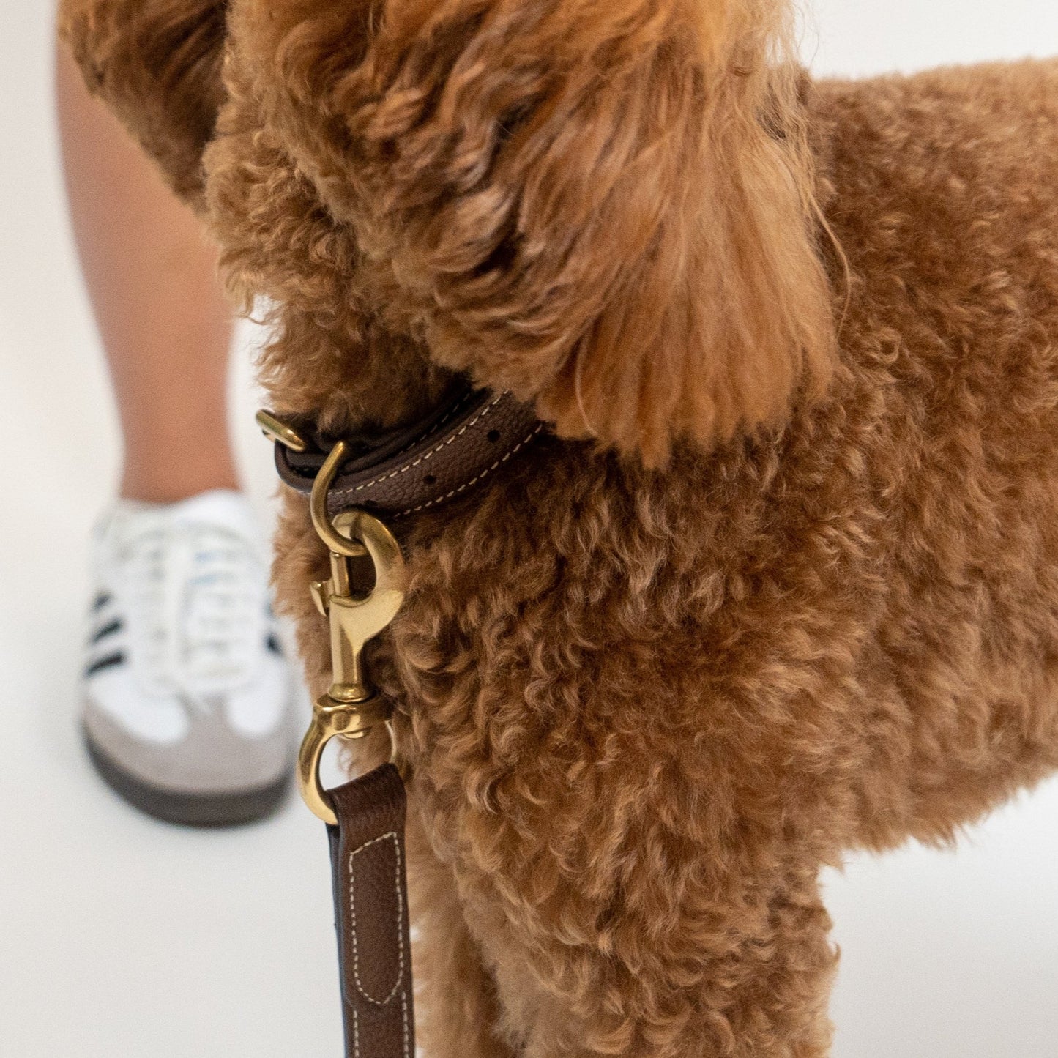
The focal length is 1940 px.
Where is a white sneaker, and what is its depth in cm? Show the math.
Location: (185, 662)
Opposite edges: (169, 507), (204, 824)
Size in pixels = sqrt((204 - 169)^2 + (824 - 507)^2) = 319 px
Real size: about 15.5 cm
Distance = focal length * real size / size in pixels = 1940 * 15.5 / 319 = 94.3 cm
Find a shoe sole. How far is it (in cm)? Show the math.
Location: (187, 803)
Opposite edges: (102, 780), (270, 813)
Size in pixels = sqrt((270 - 102)^2 + (813 - 780)^2) = 171 px
Real size: about 8.0 cm
Distance = focal length * real size / size in pixels = 1940 * 8.0 / 171 = 90.8 cm
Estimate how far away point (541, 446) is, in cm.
59.8
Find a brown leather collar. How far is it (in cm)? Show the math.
Location: (417, 454)
Opposite edges: (290, 485), (542, 425)
Size in pixels = sqrt((542 - 290)^2 + (485 - 425)^2) = 259 px
Real size: about 7.9 cm
Distance = focal length * real size / size in pixels = 1940 * 7.9 / 259 = 59.2 cm
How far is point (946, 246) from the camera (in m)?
0.61
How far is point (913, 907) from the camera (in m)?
0.89
